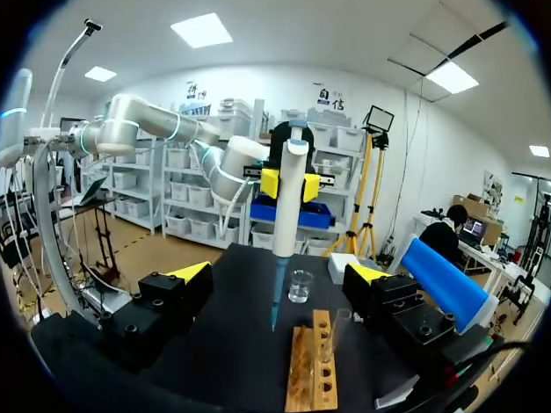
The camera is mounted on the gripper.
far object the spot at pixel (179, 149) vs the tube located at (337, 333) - The spot at pixel (179, 149).
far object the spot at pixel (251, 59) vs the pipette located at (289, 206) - The spot at pixel (251, 59).
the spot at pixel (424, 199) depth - 2.19 m.
